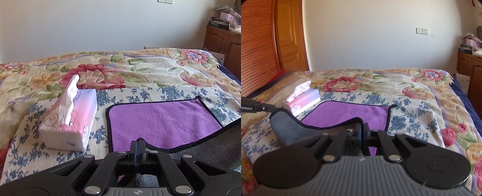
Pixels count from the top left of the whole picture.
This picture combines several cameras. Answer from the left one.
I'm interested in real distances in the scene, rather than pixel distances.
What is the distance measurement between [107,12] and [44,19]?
0.626m

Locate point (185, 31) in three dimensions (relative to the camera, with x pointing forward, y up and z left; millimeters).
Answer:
(1491, 755, -693)

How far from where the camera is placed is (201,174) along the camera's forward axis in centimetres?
6.3

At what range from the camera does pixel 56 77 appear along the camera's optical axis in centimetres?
60.9

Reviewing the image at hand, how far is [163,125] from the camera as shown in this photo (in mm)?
330

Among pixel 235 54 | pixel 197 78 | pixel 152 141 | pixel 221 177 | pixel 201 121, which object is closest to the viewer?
pixel 221 177

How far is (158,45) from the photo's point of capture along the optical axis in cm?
155.9

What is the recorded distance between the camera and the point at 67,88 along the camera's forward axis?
0.975 ft

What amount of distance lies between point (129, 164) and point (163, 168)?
27mm

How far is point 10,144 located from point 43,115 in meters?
0.123

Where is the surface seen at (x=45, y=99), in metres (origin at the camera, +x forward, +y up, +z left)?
(0.446, 0.000, 0.236)

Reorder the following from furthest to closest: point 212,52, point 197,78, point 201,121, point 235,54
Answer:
1. point 212,52
2. point 235,54
3. point 197,78
4. point 201,121

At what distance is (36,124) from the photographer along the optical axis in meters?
0.338

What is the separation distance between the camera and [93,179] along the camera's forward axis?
6.6cm

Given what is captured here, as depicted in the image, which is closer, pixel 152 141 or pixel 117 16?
pixel 152 141

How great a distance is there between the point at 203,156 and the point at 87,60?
2.185ft

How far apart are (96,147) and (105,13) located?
1.377 m

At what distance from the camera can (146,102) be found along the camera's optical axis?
415 millimetres

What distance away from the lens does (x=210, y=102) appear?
420 mm

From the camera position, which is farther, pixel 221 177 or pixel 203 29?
pixel 203 29

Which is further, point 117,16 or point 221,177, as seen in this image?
point 117,16

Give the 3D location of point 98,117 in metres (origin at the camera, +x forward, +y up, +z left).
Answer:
(0.364, -0.044, 0.053)

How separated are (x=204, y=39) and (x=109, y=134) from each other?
1.782 m
